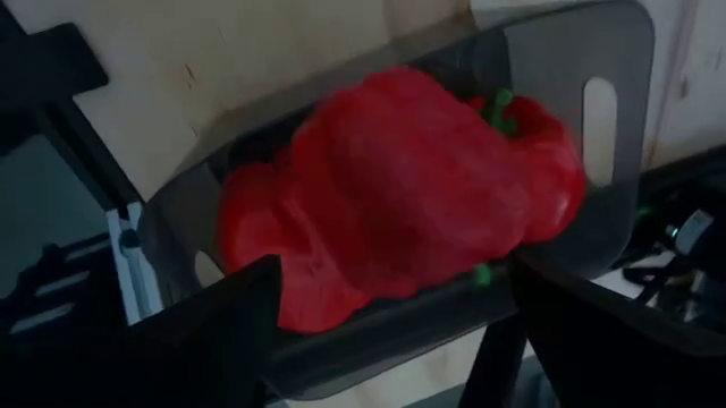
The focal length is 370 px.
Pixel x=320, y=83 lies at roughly nineteen centimetres from the camera.
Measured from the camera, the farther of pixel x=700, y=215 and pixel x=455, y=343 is pixel x=455, y=343.
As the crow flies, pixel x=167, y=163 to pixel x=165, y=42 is six centimetres.
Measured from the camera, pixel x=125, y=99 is seventeen centimetres away.
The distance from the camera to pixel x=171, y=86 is seventeen centimetres.
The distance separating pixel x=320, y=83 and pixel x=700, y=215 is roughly twenty-seven centimetres.
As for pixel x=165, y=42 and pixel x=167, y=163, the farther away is pixel x=167, y=163.
